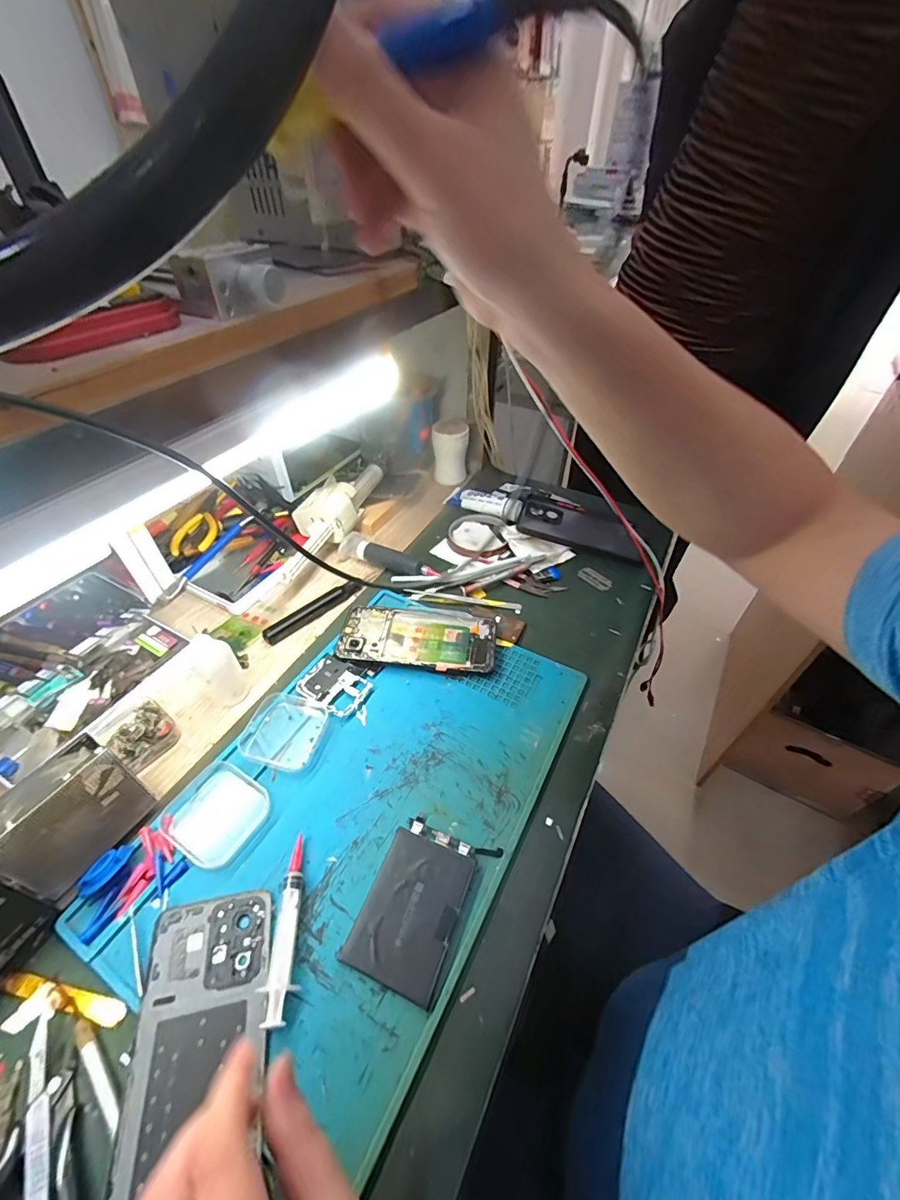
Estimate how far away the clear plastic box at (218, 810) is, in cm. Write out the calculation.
Endpoints: (254, 780), (184, 856)
Real size: about 8.0 cm
Size in the image = sqrt((254 - 184)^2 + (856 - 780)^2) = 103 px
Focal length: about 460 px
Depth = focal length * real size / size in the image = 460 * 8.0 / 103 = 35.7 cm
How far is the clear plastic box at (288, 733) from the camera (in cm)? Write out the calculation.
Endpoints: (300, 697), (267, 766)
Real size: about 6.8 cm
Size in the image = sqrt((300 - 267)^2 + (766 - 697)^2) = 76 px
Depth = focal length * real size / size in the image = 460 * 6.8 / 76 = 41.2 cm
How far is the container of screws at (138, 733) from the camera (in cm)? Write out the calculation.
Endpoints: (116, 758), (169, 714)
Real size: about 6.0 cm
Size in the image = sqrt((169 - 116)^2 + (758 - 714)^2) = 69 px
Depth = focal length * real size / size in the image = 460 * 6.0 / 69 = 40.0 cm
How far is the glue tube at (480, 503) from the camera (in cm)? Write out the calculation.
Endpoints: (451, 495), (519, 514)
Real size: about 10.0 cm
Size in the image = sqrt((519 - 451)^2 + (514 - 495)^2) = 71 px
Depth = focal length * real size / size in the image = 460 * 10.0 / 71 = 64.8 cm
